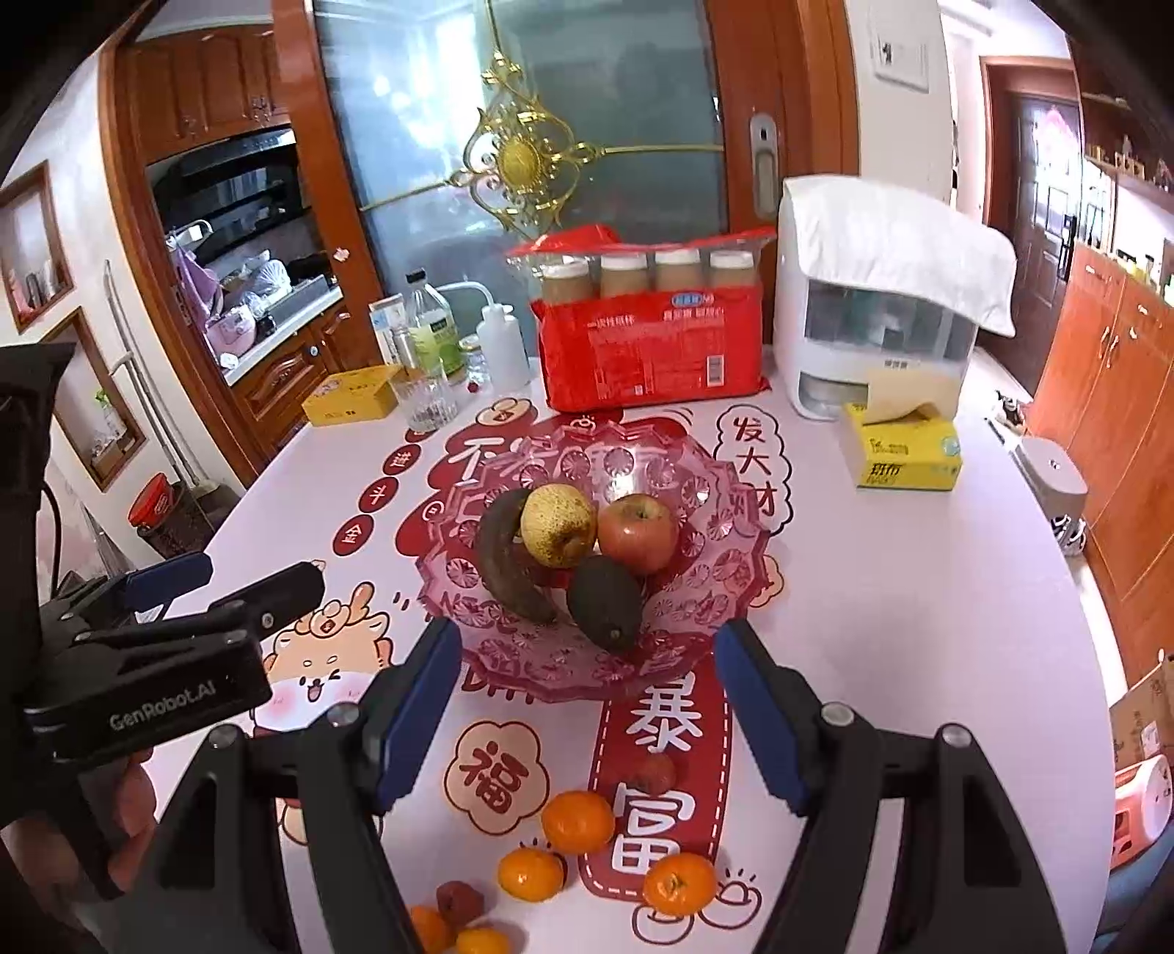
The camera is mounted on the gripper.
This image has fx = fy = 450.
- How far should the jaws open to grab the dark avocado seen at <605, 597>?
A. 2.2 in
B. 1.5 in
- A
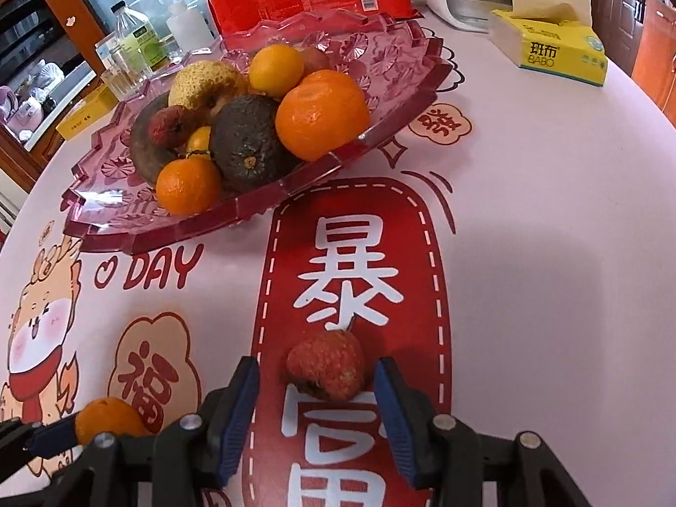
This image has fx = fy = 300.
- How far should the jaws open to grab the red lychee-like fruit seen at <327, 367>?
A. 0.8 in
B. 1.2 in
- B
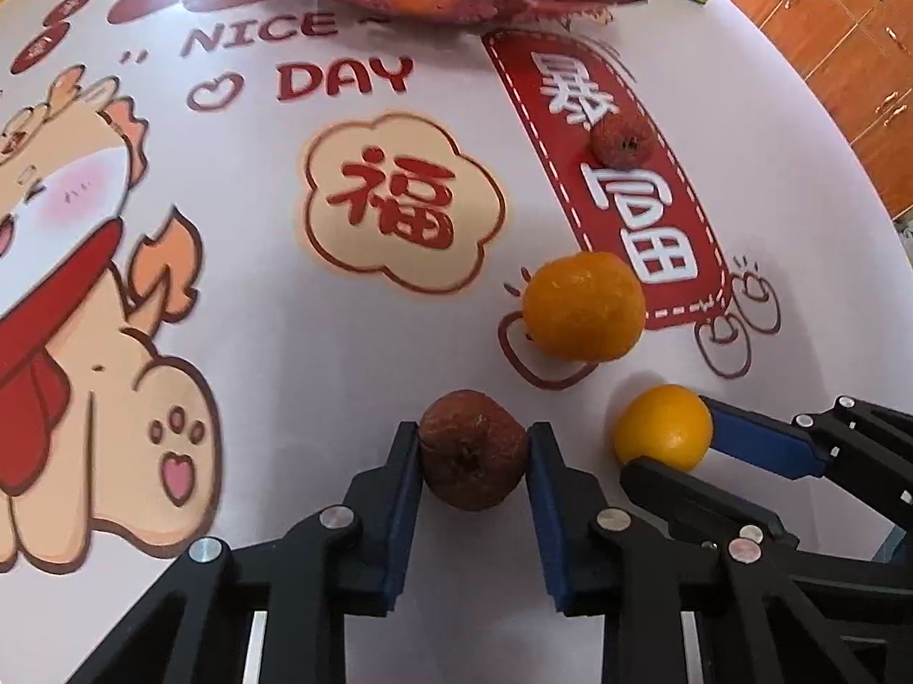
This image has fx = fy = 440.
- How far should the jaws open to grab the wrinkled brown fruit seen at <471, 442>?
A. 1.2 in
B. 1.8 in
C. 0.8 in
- A
